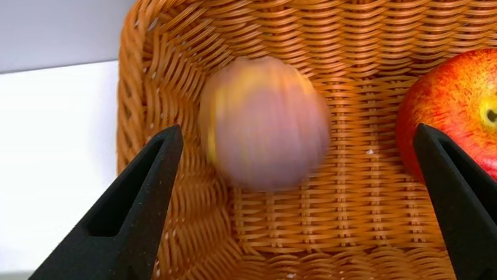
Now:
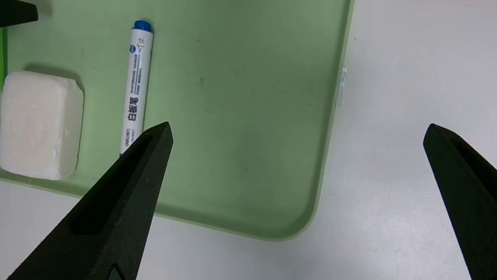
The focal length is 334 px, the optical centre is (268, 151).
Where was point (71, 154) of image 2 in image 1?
out of view
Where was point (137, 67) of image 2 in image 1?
out of view
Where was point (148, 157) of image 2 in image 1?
on the gripper
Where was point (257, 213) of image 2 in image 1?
out of view
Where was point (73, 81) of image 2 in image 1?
out of view
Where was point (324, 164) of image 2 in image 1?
out of view
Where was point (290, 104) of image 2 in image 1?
out of view
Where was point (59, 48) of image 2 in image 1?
out of view
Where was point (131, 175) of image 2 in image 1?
on the gripper
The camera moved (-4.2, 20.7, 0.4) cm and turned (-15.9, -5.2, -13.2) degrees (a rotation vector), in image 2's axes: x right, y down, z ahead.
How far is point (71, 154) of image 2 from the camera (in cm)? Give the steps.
Match in image 1: out of view, so can't triangulate
Estimated depth: about 28.5 cm
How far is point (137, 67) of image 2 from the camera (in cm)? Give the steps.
Match in image 1: out of view, so can't triangulate
Estimated depth: about 26.3 cm
